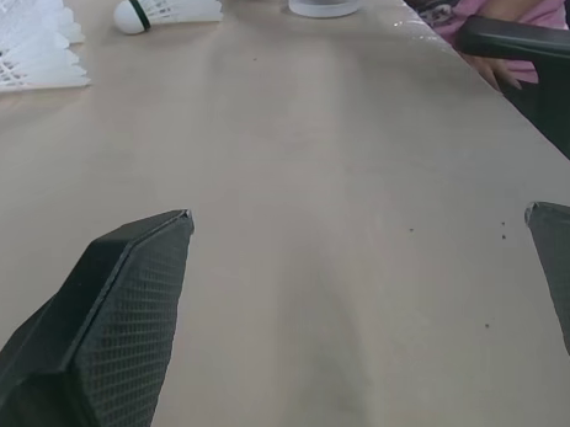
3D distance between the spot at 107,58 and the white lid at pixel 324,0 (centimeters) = 20.5
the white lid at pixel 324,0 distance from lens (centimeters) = 44.7
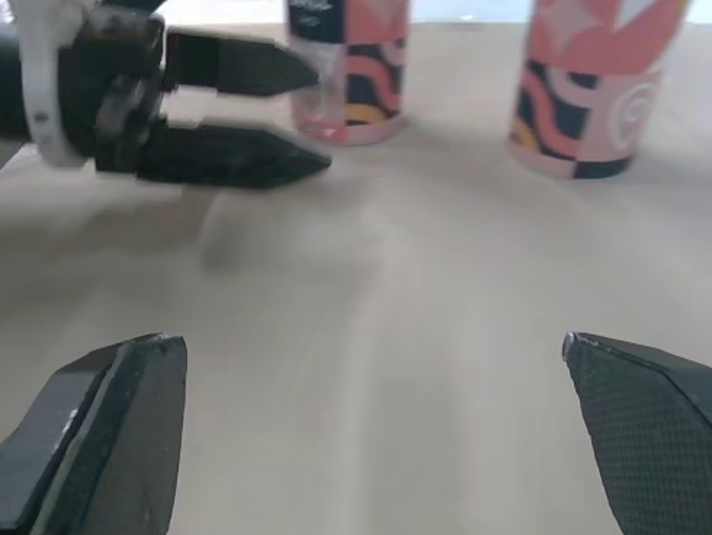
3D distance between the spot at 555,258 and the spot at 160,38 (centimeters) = 18.0
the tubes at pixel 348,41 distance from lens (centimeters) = 28.5
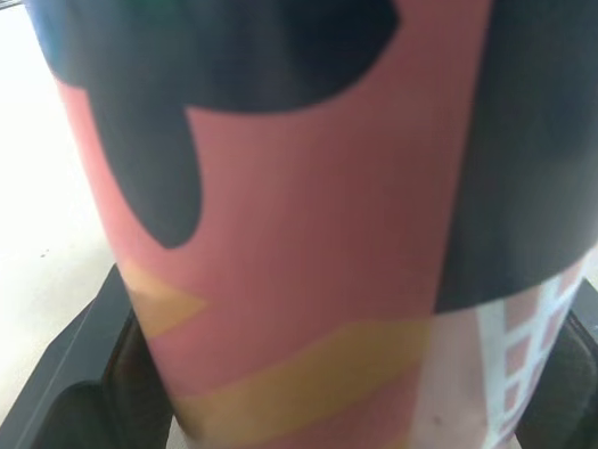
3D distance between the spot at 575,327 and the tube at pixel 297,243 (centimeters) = 4.3
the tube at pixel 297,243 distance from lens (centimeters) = 4.6
